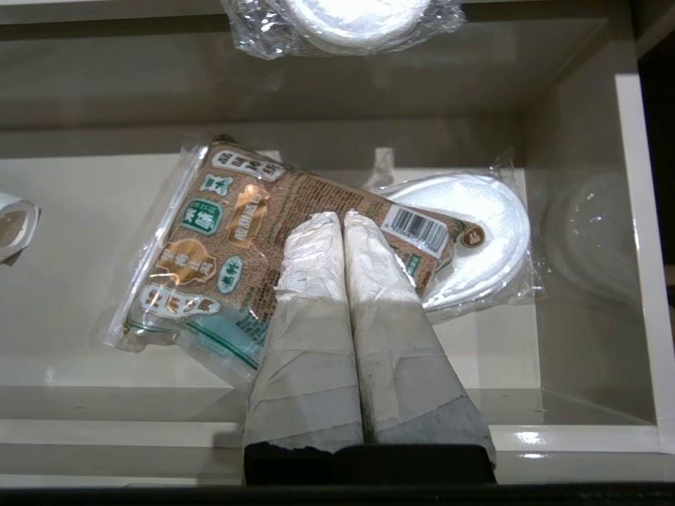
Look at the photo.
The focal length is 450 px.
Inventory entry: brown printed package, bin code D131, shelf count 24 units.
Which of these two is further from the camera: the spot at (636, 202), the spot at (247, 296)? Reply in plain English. Between the spot at (636, 202) and the spot at (247, 296), the more distant from the lens is the spot at (247, 296).
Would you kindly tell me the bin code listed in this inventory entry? D131
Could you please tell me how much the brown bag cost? Sorry, the photo can't show that.
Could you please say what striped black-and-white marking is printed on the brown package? A barcode
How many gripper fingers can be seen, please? Two
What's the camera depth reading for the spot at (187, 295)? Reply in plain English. From where the picture was taken, the spot at (187, 295) is about 34.2 cm away.
